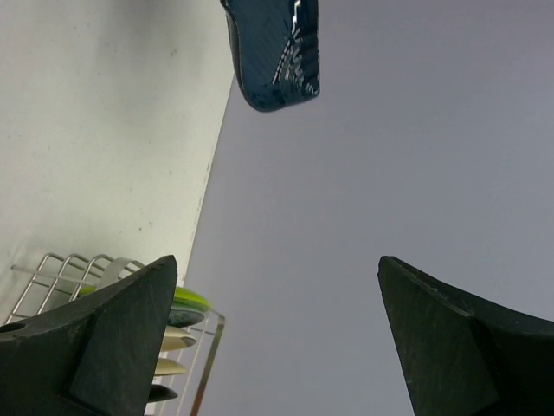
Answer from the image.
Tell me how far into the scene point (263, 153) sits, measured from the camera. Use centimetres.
Point (263, 153) sits 70.8 cm from the camera.
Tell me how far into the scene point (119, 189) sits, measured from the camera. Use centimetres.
Point (119, 189) sits 43.8 cm from the camera.
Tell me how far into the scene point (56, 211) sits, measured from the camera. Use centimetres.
Point (56, 211) sits 34.4 cm from the camera.
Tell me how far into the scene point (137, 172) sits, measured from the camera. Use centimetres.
Point (137, 172) sits 46.6 cm from the camera.
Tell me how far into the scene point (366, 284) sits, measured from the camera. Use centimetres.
Point (366, 284) sits 64.5 cm from the camera.
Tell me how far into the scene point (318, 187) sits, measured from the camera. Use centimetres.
Point (318, 187) sits 68.2 cm from the camera.
